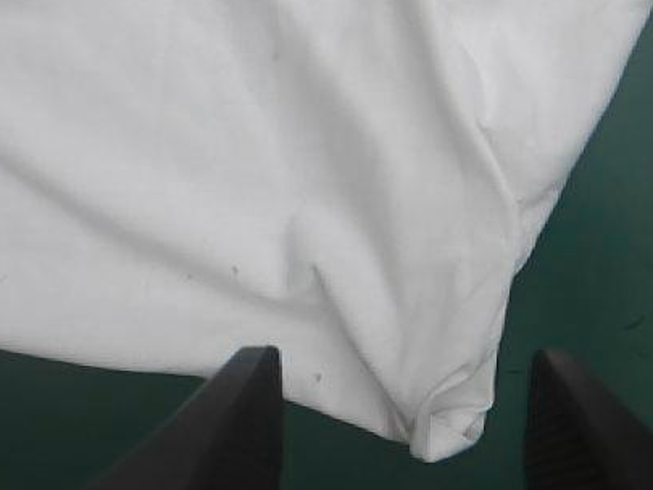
**Question:** Camera-to-spot at (299, 473) range? Round it. Answer in a sentence.
**Answer:** The depth of the spot at (299, 473) is 30cm.

**Question:** Camera-to-spot at (147, 205) range? Round it. Answer in a sentence.
**Answer:** The depth of the spot at (147, 205) is 30cm.

**Question:** Camera-to-spot at (26, 260) range? Round it. Answer in a sentence.
**Answer:** The depth of the spot at (26, 260) is 32cm.

**Question:** Camera-to-spot at (610, 477) range? Round it. Answer in a sentence.
**Answer:** The depth of the spot at (610, 477) is 8cm.

**Question:** Camera-to-spot at (124, 102) range? Round it. Answer in a sentence.
**Answer:** The depth of the spot at (124, 102) is 30cm.

**Question:** Camera-to-spot at (619, 261) range? Round it. Answer in a sentence.
**Answer:** The depth of the spot at (619, 261) is 26cm.

**Question:** Checking: how far is the spot at (124, 102) from the spot at (610, 477)? Round it. Answer in a sentence.
**Answer:** The distance of the spot at (124, 102) from the spot at (610, 477) is about 25cm.

